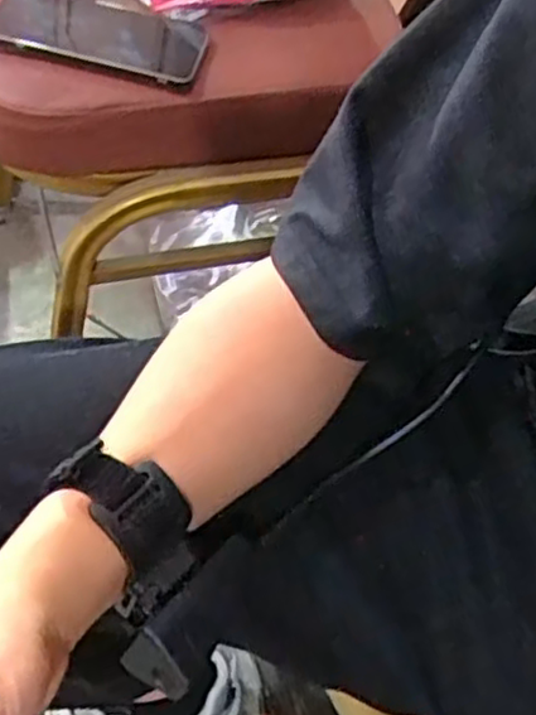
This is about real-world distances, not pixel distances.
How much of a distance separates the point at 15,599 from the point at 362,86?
26.7 cm

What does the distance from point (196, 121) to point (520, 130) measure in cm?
35.2

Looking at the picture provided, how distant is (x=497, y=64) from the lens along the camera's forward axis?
328 millimetres

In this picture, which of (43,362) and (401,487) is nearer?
(43,362)

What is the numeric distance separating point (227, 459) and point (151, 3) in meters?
0.468

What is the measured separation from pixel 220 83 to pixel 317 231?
27.2cm

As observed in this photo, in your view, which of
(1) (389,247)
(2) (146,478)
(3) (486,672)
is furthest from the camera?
(3) (486,672)

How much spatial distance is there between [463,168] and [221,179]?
338mm

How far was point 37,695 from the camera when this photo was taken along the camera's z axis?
0.851 ft

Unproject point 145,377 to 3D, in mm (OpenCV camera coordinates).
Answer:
(-57, 9, 376)

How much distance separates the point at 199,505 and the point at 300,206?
16.0 centimetres

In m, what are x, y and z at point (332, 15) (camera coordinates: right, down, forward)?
(0.053, -0.287, 0.691)

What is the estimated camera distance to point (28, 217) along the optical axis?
3.850 ft

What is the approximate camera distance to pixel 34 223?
117.2 centimetres

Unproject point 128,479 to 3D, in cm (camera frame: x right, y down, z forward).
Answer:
(-5.7, 4.9, 32.7)

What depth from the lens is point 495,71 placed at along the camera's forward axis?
0.329m

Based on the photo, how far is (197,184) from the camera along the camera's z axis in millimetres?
652

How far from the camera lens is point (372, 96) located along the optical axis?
0.380 m

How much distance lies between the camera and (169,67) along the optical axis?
62.1 cm

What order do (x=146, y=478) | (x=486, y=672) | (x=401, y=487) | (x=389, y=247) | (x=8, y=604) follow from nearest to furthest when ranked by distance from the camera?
(x=8, y=604) → (x=146, y=478) → (x=389, y=247) → (x=486, y=672) → (x=401, y=487)

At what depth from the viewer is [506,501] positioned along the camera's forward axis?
17.24 inches

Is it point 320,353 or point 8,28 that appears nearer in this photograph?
point 320,353

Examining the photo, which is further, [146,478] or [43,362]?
[43,362]
